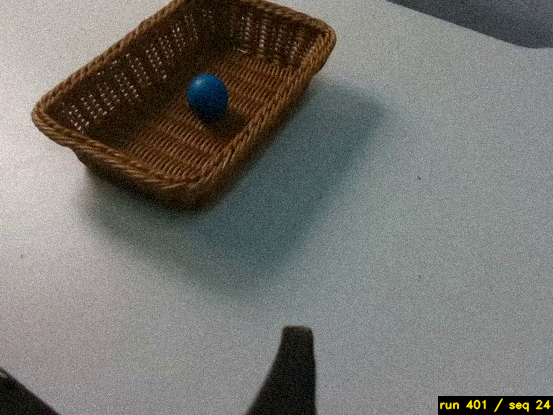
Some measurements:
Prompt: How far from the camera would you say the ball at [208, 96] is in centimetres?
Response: 54.4 cm

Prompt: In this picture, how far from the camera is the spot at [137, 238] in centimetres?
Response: 47.9 cm

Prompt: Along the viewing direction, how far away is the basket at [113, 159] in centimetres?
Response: 45.3 cm

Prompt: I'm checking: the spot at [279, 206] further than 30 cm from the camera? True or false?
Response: True

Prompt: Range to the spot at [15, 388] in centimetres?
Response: 38.8 cm

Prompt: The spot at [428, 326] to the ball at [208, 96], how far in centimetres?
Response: 31.0 cm

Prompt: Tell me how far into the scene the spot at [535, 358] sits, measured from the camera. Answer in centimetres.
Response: 41.9 cm

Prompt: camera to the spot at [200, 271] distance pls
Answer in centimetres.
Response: 45.8 cm

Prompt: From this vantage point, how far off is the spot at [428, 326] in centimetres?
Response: 43.3 cm

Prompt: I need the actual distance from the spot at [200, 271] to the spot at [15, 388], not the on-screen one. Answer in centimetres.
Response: 16.3 cm

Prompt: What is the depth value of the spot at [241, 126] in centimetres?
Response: 56.7 cm

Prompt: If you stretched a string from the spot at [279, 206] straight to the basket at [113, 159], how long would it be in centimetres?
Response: 15.8 cm

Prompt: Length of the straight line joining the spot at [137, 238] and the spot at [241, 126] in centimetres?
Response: 17.1 cm

